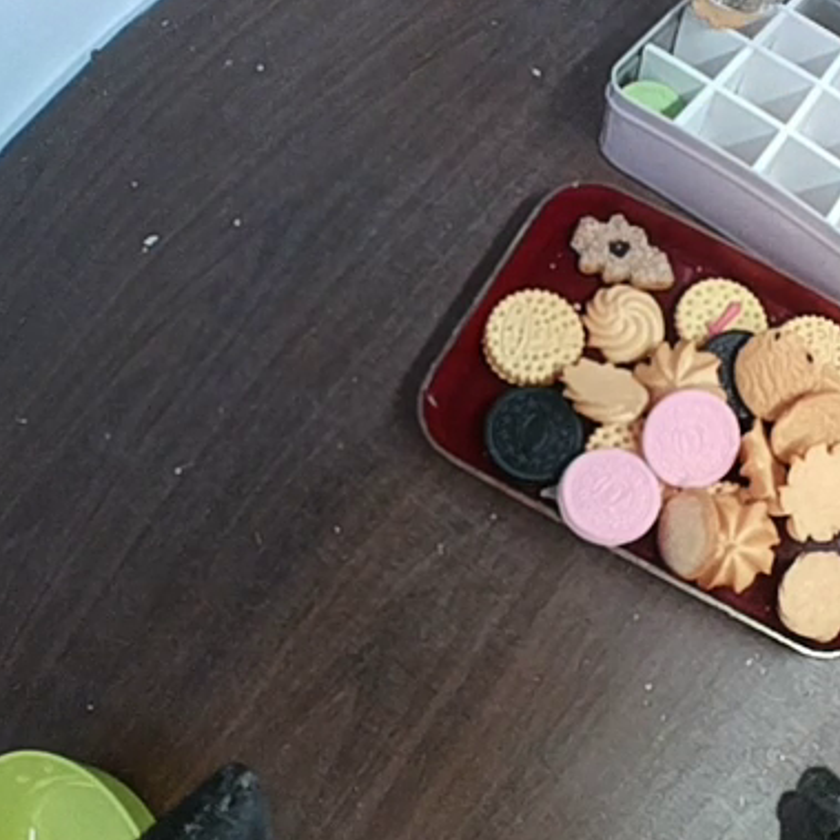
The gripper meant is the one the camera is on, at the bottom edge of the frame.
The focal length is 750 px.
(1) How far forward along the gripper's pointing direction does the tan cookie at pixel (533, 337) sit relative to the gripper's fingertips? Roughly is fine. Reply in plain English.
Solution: The forward distance from the fingertips along the tool axis to the tan cookie at pixel (533, 337) is 0.28 m.
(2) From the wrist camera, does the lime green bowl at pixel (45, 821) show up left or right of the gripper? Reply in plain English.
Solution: In this image, the lime green bowl at pixel (45, 821) sits on the gripper's left.
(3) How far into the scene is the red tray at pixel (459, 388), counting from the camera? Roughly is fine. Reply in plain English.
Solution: As far as I can tell, the red tray at pixel (459, 388) is 0.36 m from the camera.
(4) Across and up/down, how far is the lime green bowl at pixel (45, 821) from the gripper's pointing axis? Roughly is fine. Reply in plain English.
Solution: The sideways and vertical offset from the gripper's axis to the lime green bowl at pixel (45, 821) is 0.23 m to the left and 0.21 m down.
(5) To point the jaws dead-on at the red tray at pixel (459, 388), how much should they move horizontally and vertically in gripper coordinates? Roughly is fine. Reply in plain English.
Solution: The alignment correction needed for the red tray at pixel (459, 388) in the end effector's frame is 0.03 m to the left and 0.04 m down.
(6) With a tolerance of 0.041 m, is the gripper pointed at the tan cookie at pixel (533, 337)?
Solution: yes
